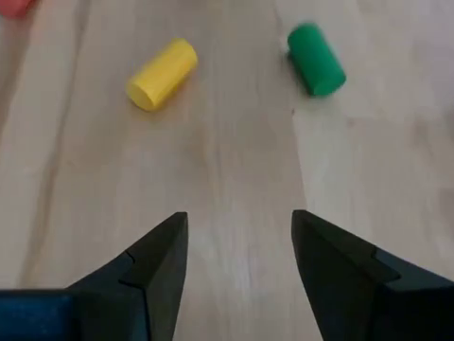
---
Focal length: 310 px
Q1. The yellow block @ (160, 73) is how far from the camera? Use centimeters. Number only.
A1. 23.7

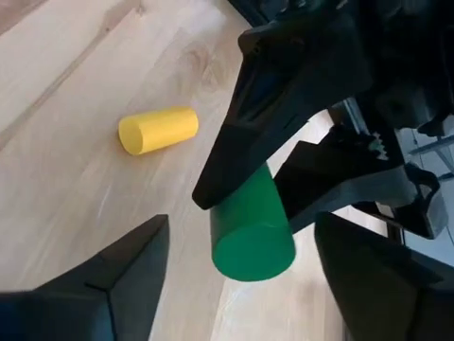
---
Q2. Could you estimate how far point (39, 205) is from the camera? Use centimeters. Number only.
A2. 18.0

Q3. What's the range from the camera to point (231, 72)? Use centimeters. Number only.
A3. 37.9

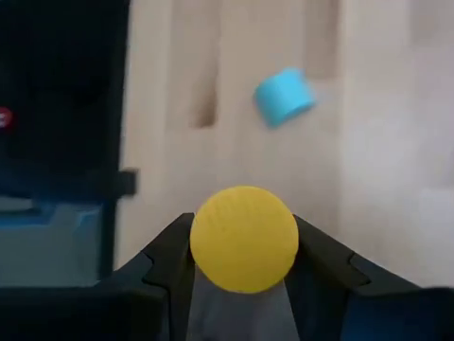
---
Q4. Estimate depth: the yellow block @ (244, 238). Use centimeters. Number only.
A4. 8.2

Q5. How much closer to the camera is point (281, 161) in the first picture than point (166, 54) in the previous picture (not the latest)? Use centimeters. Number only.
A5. 5.5

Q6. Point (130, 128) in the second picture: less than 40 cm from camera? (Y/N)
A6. Y

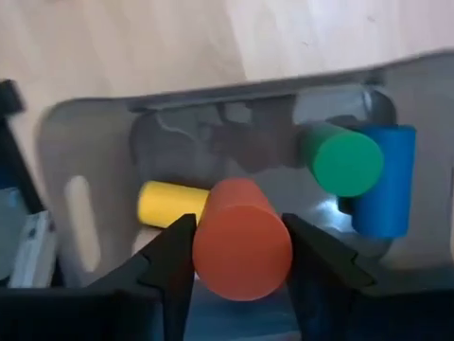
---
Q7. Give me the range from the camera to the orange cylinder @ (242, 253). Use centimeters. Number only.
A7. 8.5

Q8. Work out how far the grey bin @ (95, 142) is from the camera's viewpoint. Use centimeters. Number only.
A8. 22.6

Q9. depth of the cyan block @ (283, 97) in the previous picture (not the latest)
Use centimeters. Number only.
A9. 21.7

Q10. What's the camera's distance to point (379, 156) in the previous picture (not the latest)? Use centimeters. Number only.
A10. 21.1

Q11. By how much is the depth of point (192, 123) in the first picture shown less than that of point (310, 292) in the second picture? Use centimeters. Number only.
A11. 8.7

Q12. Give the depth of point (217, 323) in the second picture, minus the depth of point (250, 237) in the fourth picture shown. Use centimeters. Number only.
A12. 15.9

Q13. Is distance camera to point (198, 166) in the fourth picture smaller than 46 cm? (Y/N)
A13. Y

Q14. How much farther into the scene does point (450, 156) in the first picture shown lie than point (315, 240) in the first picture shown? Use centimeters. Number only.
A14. 19.3

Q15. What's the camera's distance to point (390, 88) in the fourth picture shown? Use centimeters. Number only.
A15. 18.9

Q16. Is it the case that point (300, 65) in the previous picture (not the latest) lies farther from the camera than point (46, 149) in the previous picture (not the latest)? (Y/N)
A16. N

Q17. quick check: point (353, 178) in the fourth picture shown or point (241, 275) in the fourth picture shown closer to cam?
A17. point (241, 275) in the fourth picture shown

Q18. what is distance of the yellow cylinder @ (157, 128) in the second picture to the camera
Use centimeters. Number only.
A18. 23.0

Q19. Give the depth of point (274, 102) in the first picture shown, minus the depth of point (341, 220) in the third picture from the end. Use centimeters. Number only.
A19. 17.8

